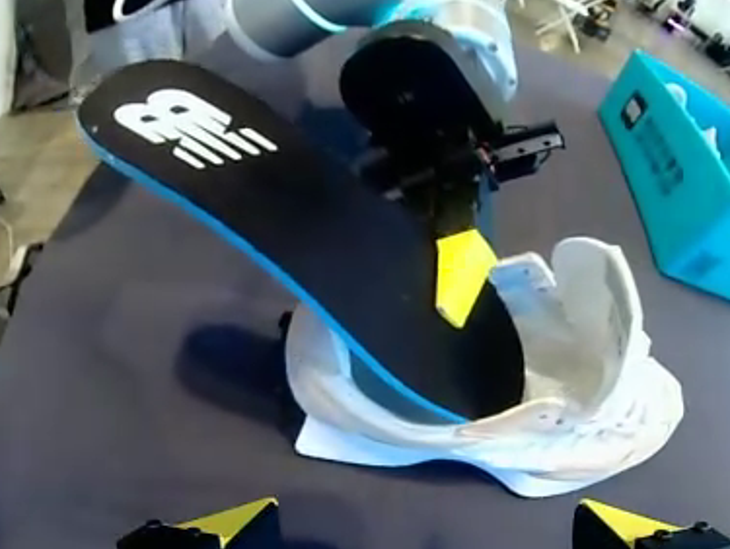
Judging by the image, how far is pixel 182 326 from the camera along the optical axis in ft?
0.935

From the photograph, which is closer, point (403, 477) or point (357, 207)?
point (357, 207)

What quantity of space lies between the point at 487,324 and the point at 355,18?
0.834 feet

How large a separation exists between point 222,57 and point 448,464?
61.0cm

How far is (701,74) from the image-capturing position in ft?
12.180

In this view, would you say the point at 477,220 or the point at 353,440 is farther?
the point at 353,440

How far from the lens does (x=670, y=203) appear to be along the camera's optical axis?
37.4 centimetres

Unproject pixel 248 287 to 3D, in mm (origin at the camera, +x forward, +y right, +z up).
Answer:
(309, -90, -7)

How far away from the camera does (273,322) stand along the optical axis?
293 millimetres

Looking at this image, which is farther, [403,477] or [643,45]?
[643,45]

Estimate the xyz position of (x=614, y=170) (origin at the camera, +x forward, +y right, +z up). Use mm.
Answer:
(482, 332, 161)

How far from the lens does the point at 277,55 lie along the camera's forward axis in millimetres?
310

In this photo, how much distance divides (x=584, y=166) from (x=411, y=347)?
1.471ft

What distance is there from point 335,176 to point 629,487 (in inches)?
11.98

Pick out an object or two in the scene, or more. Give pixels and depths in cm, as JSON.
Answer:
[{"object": "insole", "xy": [230, 193], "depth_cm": 12.3}]

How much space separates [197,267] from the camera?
1.035 ft

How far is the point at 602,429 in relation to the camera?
0.199m

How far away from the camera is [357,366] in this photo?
7.13 inches
